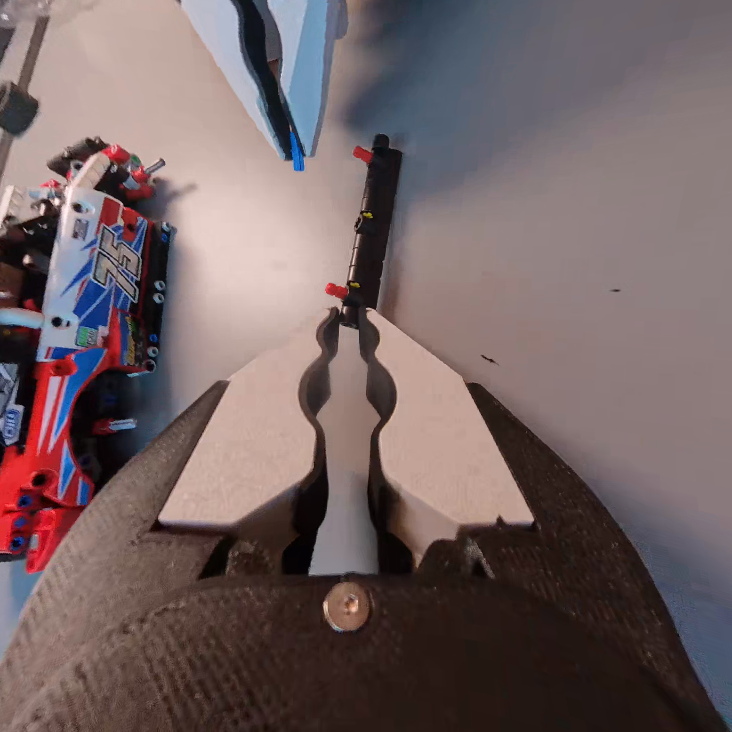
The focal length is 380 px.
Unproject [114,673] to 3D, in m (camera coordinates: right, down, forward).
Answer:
(-0.029, 0.036, 0.045)

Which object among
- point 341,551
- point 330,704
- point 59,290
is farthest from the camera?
point 59,290

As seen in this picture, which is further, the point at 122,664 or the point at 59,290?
the point at 59,290

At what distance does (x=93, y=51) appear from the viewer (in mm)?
323

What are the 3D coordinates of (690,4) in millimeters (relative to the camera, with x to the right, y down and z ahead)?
(117, -132, 137)

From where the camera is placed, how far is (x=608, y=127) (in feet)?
0.458

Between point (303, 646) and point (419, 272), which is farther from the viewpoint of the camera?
point (419, 272)

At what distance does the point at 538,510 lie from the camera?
0.069 metres

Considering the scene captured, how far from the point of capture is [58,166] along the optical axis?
0.777 feet

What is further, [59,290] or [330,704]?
[59,290]

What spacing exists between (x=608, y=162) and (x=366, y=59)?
0.447 ft

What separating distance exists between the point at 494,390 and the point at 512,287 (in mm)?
39

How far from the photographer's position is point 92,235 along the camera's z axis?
0.624ft

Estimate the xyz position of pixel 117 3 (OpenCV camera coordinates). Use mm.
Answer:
(-232, -338, 325)

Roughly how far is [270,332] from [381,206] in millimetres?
77

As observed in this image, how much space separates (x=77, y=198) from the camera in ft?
0.625

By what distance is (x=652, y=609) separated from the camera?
0.057 m

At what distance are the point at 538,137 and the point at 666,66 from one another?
0.045 m

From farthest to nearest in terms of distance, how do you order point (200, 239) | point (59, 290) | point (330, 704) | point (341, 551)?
point (200, 239)
point (59, 290)
point (341, 551)
point (330, 704)

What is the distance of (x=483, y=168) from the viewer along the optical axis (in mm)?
155

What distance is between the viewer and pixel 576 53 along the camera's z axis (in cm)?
15.0

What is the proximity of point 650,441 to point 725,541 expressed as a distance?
28 mm

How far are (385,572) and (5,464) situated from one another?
0.554 ft
